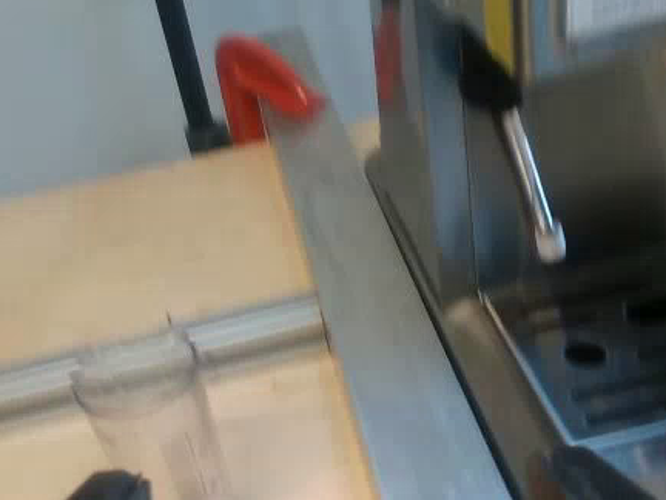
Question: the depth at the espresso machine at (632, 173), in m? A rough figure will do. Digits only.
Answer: 0.46

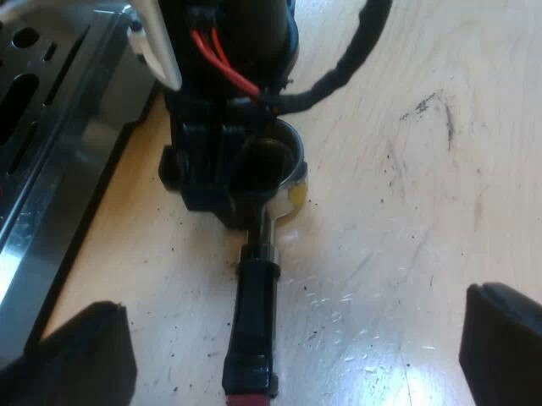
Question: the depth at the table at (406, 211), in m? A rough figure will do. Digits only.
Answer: 0.32

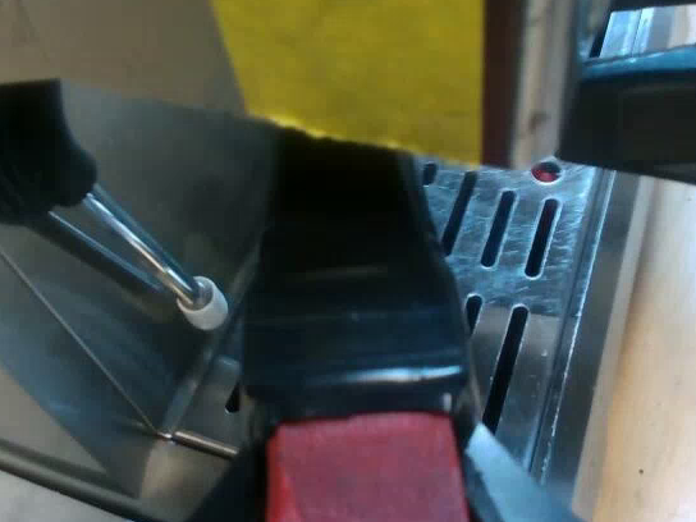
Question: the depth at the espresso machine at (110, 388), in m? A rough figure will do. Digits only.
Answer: 0.22

